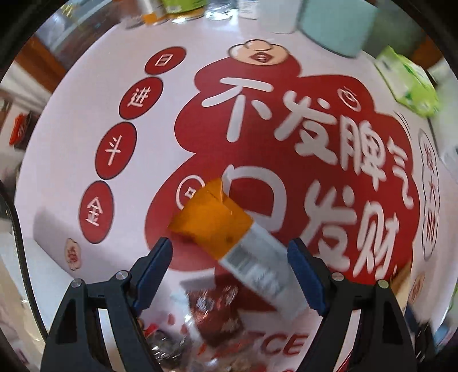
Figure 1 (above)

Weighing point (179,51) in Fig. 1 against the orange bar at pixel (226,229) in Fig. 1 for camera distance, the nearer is the orange bar at pixel (226,229) in Fig. 1.
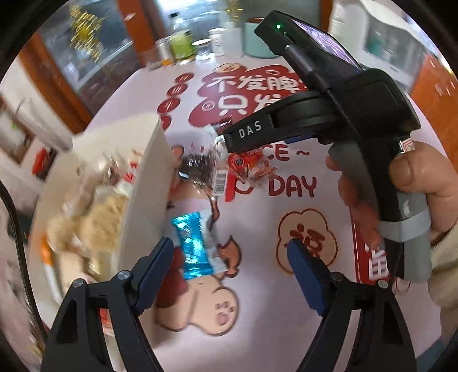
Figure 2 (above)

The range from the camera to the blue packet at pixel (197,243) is 18.5 centimeters.
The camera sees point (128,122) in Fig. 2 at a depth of 20.2 centimeters.
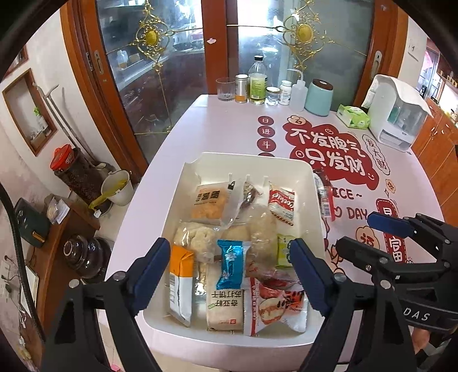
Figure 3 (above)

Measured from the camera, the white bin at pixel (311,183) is 30.3 centimeters away.
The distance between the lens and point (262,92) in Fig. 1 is 15.6 centimeters.
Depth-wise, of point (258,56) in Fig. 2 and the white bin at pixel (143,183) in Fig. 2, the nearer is the white bin at pixel (143,183) in Fig. 2.
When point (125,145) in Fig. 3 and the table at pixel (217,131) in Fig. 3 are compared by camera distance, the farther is point (125,145) in Fig. 3.
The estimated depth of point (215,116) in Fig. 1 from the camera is 15.2 centimeters.
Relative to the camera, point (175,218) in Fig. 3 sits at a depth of 28.4 centimeters.
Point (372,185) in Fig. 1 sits 13.8 centimeters from the camera.
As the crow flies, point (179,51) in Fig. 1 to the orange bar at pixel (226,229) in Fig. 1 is 23.1 centimeters.
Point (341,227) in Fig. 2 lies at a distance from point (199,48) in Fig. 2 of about 60.9 centimeters.
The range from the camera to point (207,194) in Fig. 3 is 32.1 centimeters.
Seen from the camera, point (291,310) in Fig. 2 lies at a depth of 15.9 centimeters.
